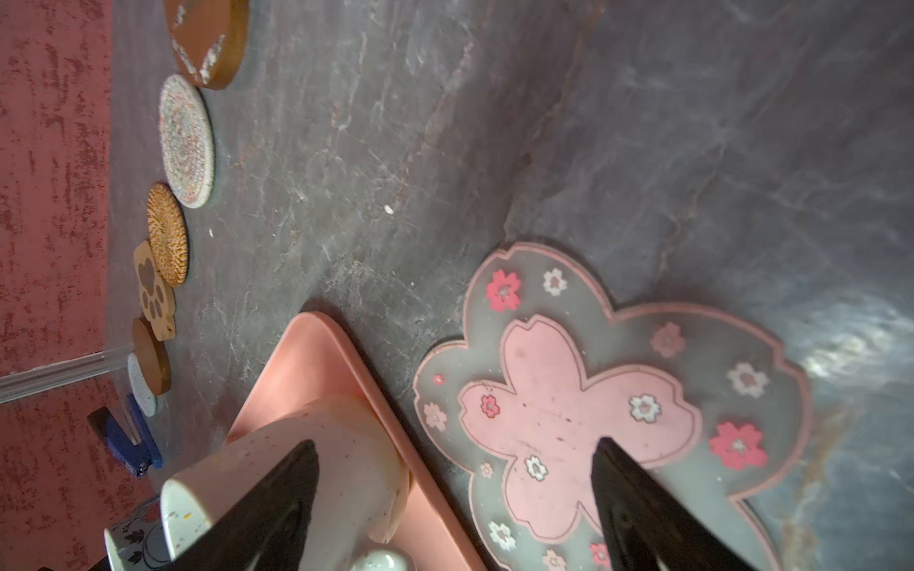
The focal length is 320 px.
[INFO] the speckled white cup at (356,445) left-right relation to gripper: Left.
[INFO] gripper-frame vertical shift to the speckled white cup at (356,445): Down 5.9 cm.
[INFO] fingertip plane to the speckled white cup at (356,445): 4.9 cm.
